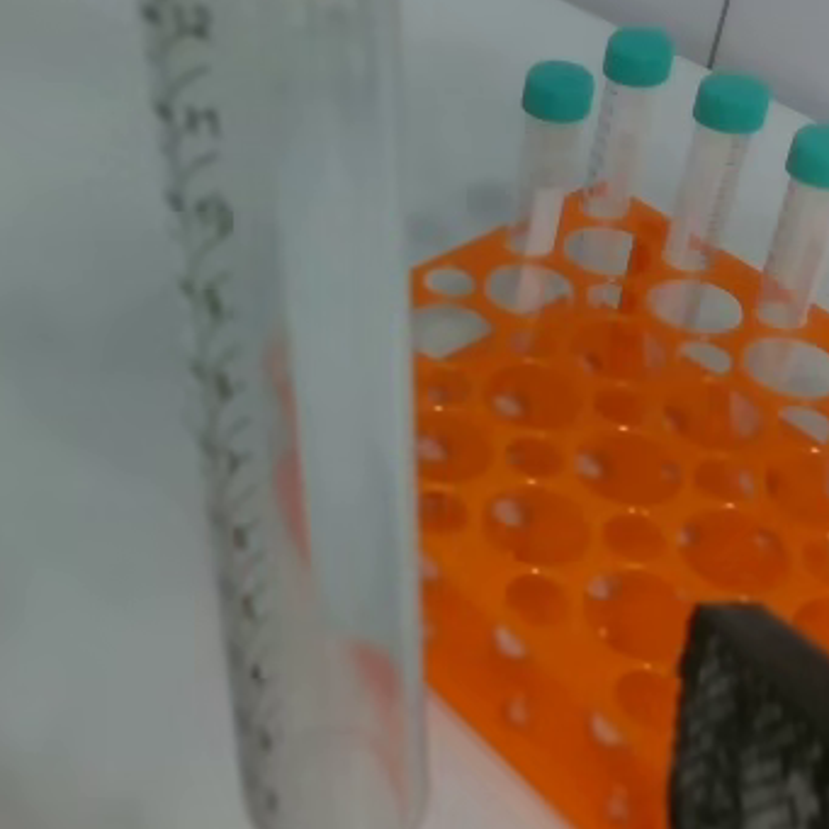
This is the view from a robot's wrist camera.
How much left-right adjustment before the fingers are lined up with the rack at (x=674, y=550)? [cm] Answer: 11.7 centimeters to the right.
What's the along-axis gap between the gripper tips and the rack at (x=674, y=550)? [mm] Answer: 229 millimeters.
